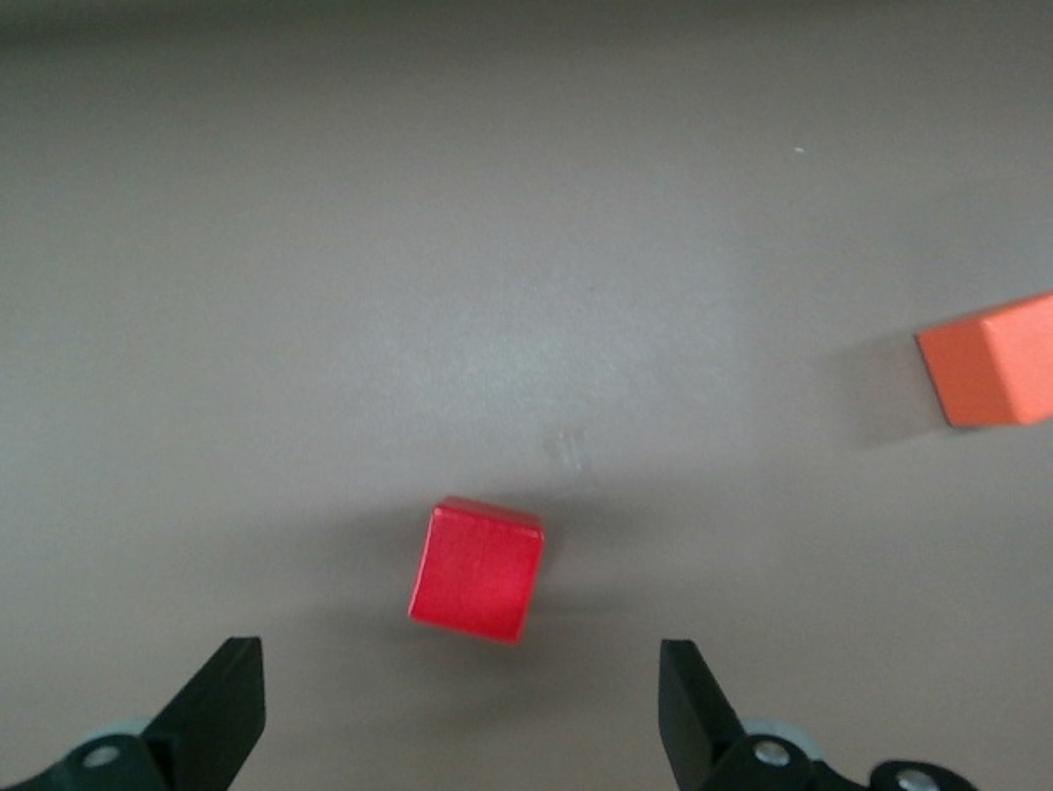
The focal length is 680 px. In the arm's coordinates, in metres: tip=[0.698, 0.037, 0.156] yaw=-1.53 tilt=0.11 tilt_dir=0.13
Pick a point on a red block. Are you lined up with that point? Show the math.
Red block: pixel (483, 548)
Going straight down, the gripper lands at: (485, 556)
Offset right in the picture ≈ 0.000 m
Offset up in the picture ≈ 0.003 m
Picture right, in the arm's axes = (cos(yaw), sin(yaw)) = (cos(-1.53), sin(-1.53)) = (0.041, -0.999)
Picture up, in the arm's axes = (-sin(yaw), cos(yaw)) = (0.999, 0.041)
Move = offset right * picture right + offset up * picture up = 0.000 * (0.041, -0.999) + 0.003 * (0.999, 0.041) = (0.003, 0.000) m
Goal = tip + move = (0.698, 0.037) + (0.003, 0.000) = (0.701, 0.037) m
Distance to move = sqrt(0.003^2 + 0.000^2) = 0.003 m
Lined up (within 0.02 m)? 0.003 < 0.02, so yes
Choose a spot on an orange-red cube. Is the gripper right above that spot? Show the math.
Orange-red cube: pixel (989, 358)
Going straight down, the gripper lands at: (485, 556)
Offset right in the picture ≈ 0.222 m
Offset up in the picture ≈ 0.079 m
Picture right, in the arm's axes = (cos(yaw), sin(yaw)) = (cos(-1.53), sin(-1.53)) = (0.041, -0.999)
Picture up, in the arm's axes = (-sin(yaw), cos(yaw)) = (0.999, 0.041)
Move = offset right * picture right + offset up * picture up = 0.222 * (0.041, -0.999) + 0.079 * (0.999, 0.041) = (0.088, -0.219) m
Goal = tip + move = (0.698, 0.037) + (0.088, -0.219) = (0.786, -0.182) m
Distance to move = sqrt(0.088^2 + (-0.219)^2) = 0.236 m
Lined up (within 0.02 m)? 0.236 >= 0.02, so no
